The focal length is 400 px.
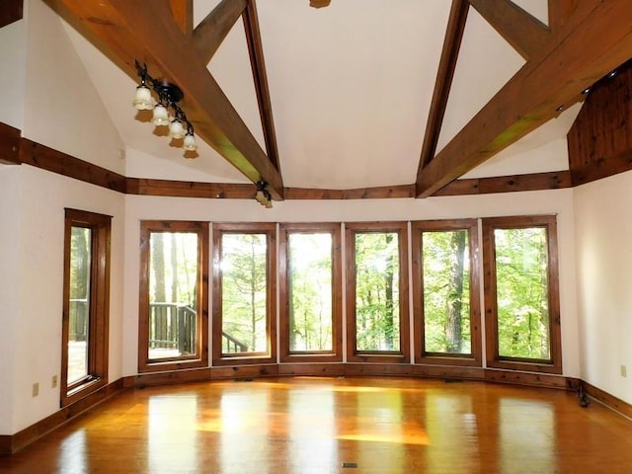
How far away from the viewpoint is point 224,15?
309 cm

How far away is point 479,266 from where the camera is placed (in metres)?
5.46

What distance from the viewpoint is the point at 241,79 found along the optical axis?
13.7 feet

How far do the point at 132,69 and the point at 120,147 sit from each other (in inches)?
133

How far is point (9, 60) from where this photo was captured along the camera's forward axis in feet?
11.5

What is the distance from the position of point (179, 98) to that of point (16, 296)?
2495 millimetres

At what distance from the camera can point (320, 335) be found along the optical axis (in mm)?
5926

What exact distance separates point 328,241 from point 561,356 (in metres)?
3.36

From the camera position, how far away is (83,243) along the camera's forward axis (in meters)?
4.63

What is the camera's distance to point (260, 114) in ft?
15.0

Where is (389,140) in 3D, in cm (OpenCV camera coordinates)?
(94, -122, 511)

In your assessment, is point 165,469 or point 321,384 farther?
point 321,384

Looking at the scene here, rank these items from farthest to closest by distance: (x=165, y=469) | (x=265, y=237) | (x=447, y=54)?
(x=265, y=237), (x=447, y=54), (x=165, y=469)

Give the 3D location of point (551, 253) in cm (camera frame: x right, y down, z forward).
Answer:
(301, 21, 514)

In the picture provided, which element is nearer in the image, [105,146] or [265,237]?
[105,146]

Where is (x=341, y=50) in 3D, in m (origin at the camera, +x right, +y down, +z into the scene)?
(0.25, -1.87, 4.03)

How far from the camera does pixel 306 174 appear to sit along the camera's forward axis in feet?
18.6

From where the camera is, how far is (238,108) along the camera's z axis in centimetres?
447

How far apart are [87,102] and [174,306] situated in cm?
273

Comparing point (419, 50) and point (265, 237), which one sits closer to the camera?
point (419, 50)

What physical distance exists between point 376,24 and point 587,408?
4.56 meters

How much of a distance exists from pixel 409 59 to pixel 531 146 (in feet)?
7.28

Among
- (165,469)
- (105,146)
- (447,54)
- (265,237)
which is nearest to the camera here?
(165,469)
